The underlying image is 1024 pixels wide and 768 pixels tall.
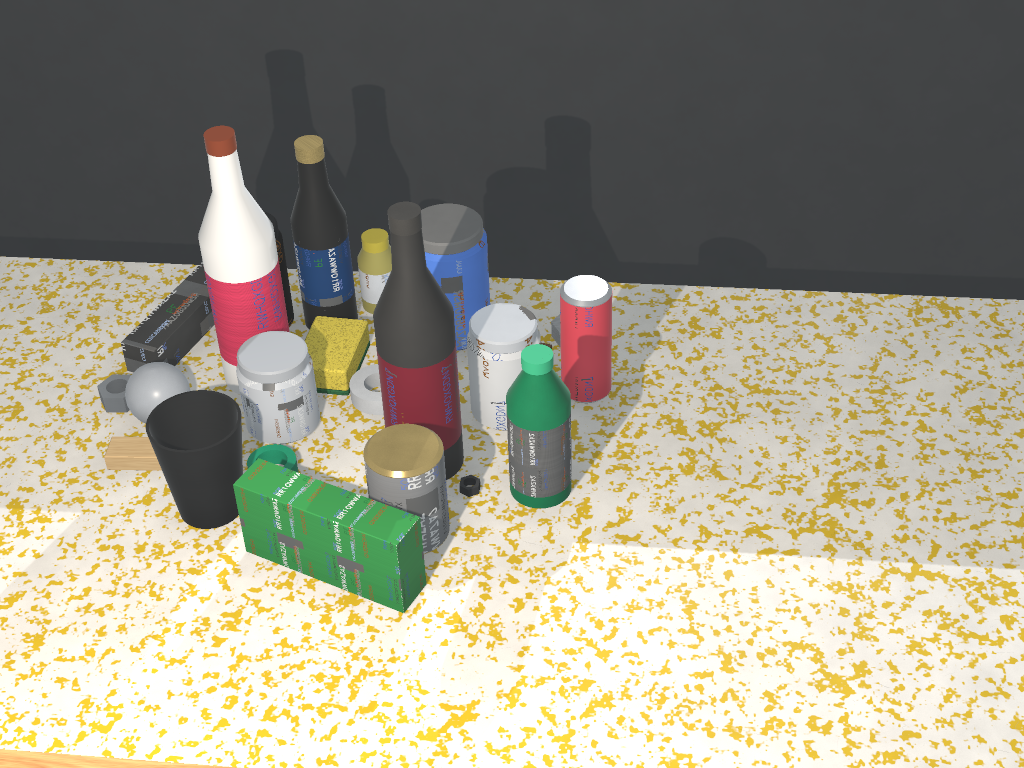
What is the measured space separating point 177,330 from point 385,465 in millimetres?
400

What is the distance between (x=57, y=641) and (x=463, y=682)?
374 mm

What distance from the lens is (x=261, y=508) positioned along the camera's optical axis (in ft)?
4.812

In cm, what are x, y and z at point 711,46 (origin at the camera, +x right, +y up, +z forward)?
(24.5, 41.5, 195.7)

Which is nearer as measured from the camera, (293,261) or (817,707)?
(817,707)

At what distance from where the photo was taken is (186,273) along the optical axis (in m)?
1.881

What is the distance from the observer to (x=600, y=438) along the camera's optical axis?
1632mm

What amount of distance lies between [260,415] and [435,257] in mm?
247

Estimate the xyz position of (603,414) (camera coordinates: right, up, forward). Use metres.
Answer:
(0.095, -0.032, 1.661)

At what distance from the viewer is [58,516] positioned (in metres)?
1.569

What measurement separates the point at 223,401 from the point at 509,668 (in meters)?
0.383

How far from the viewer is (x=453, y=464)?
1.587 meters

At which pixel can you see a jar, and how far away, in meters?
(277,387), 1.588 meters

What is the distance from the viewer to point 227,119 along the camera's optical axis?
210.6 centimetres

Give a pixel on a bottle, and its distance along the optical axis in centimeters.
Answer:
(238, 256), 158.5 centimeters

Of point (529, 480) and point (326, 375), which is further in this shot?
point (326, 375)

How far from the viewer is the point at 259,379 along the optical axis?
1584 millimetres

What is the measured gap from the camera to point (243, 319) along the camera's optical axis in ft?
5.362
